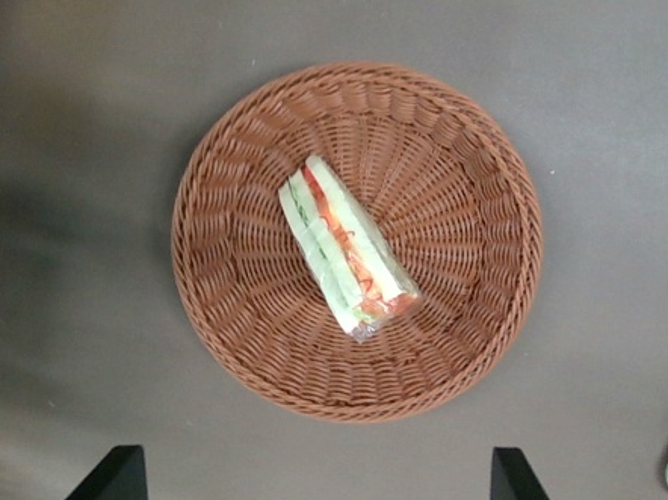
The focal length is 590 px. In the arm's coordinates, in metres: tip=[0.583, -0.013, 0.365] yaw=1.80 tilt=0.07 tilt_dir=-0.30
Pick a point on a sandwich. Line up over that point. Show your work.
Sandwich: at (343, 262)
Going straight down, the gripper lands at: (359, 262)
Offset right in the image ≈ -0.011 m
Offset up in the image ≈ 0.000 m
Image right, in the arm's axes = (cos(yaw), sin(yaw)) = (cos(1.80), sin(1.80)) = (-0.227, 0.974)
Image up, in the arm's axes = (-sin(yaw), cos(yaw)) = (-0.974, -0.227)
Move = offset right × image right + offset up × image up = -0.011 × (-0.227, 0.974) + 0.000 × (-0.974, -0.227) = (0.002, -0.011) m
Target = tip + move = (0.583, -0.013) + (0.002, -0.011) = (0.585, -0.024) m
Length of the move = √(0.002² + (-0.011)²) = 0.011 m
Already lined up (within 0.02 m)? 0.011 < 0.02, so yes
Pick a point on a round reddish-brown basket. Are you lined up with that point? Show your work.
Round reddish-brown basket: at (227, 305)
Going straight down, the gripper lands at: (359, 262)
Offset right in the image ≈ -0.118 m
Offset up in the image ≈ -0.057 m
Image right, in the arm's axes = (cos(yaw), sin(yaw)) = (cos(1.80), sin(1.80)) = (-0.227, 0.974)
Image up, in the arm's axes = (-sin(yaw), cos(yaw)) = (-0.974, -0.227)
Move = offset right × image right + offset up × image up = -0.118 × (-0.227, 0.974) + (-0.057) × (-0.974, -0.227) = (0.082, -0.102) m
Target = tip + move = (0.583, -0.013) + (0.082, -0.102) = (0.665, -0.115) m
Length of the move = √(0.082² + (-0.102)²) = 0.131 m
Lined up (within 0.02 m)? 0.131 ≥ 0.02, so no
